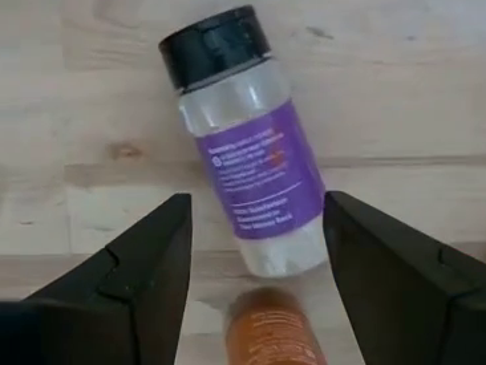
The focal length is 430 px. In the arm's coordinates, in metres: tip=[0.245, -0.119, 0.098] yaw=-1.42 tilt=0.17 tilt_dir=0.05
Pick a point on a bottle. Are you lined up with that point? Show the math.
Bottle: pixel (242, 121)
Where the gripper would land: (237, 148)
Offset right in the picture ~ 0.002 m
Offset up in the picture ~ 0.011 m
Picture right, in the arm's axes = (cos(yaw), sin(yaw)) = (cos(-1.42), sin(-1.42)) = (0.150, -0.989)
Picture up, in the arm's axes = (-sin(yaw), cos(yaw)) = (0.989, 0.150)
Move = offset right * picture right + offset up * picture up = 0.002 * (0.150, -0.989) + 0.011 * (0.989, 0.150) = (0.011, 0.000) m
Goal = tip + move = (0.245, -0.119) + (0.011, 0.000) = (0.256, -0.119) m
Distance to move = sqrt(0.011**2 + 0.000**2) = 0.011 m
Lined up (within 0.02 m)? 0.011 < 0.02, so yes
